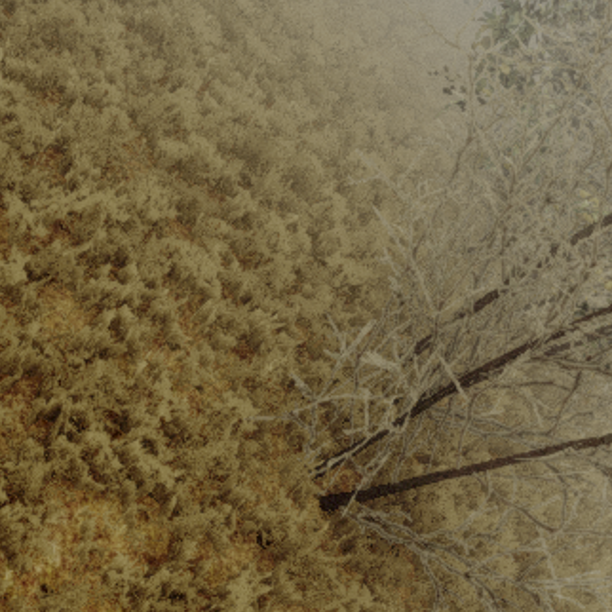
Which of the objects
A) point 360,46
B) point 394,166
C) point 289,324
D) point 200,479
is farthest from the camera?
point 360,46

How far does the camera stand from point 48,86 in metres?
7.22

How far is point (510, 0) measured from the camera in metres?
10.9

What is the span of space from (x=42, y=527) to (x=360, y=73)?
1270cm

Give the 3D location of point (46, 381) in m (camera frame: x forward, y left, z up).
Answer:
(5.11, 2.16, -0.60)

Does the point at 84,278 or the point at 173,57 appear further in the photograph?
the point at 173,57

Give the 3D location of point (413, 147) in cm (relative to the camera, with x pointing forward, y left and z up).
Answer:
(1390, -249, 375)

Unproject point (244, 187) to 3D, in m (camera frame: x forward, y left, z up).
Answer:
(8.98, 0.93, 1.82)

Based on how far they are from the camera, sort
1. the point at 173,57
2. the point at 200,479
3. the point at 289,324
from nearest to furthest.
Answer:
1. the point at 200,479
2. the point at 289,324
3. the point at 173,57

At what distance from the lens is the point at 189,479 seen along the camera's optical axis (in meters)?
5.45

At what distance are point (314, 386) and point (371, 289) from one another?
1.98 m

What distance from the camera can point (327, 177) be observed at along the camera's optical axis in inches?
397

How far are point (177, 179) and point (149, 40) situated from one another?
2.85 m

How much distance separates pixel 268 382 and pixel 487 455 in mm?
3648

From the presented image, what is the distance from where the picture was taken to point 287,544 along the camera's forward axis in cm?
577

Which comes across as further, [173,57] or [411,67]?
[411,67]

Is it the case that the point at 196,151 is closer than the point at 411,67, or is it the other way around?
the point at 196,151

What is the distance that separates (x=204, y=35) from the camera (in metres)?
9.90

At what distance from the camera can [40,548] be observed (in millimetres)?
4711

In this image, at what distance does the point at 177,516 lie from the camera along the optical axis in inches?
213

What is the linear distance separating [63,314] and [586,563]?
7337 mm

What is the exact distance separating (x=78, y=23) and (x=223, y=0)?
4.35 meters

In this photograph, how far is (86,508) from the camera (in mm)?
4880
